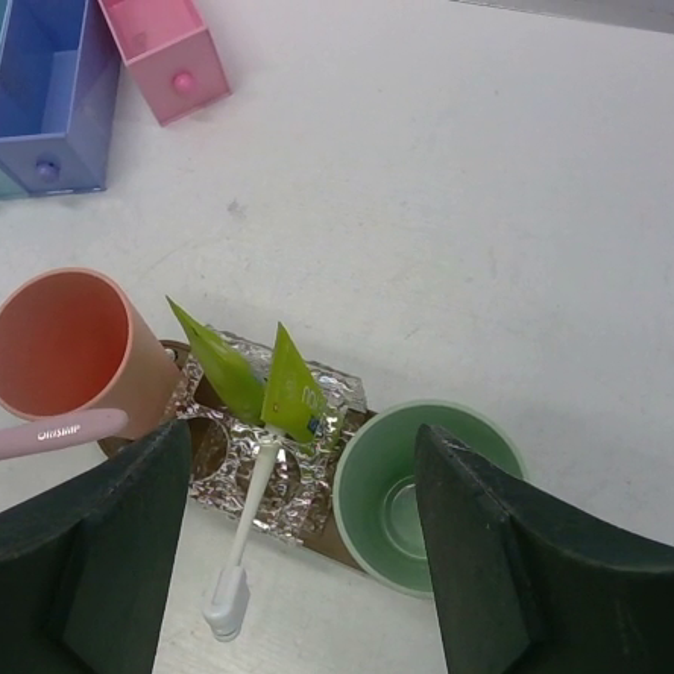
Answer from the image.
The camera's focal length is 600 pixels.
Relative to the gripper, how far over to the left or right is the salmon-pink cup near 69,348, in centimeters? Left: 15.3 cm.
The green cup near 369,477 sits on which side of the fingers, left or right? Right.
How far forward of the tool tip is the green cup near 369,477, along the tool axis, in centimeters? 8.5 cm.
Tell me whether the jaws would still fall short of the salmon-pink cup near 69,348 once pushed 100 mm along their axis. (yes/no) Yes.
